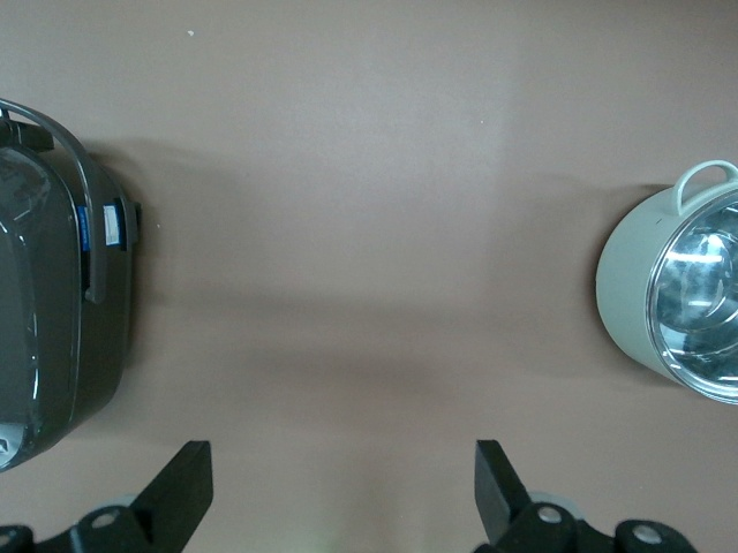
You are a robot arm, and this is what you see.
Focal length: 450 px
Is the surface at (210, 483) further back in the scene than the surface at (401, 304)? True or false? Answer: false
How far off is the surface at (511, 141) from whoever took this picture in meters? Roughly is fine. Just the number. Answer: 0.57
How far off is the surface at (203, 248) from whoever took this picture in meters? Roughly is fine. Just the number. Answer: 0.59
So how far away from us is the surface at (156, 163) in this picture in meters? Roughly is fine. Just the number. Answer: 0.57
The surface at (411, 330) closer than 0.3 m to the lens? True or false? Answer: false
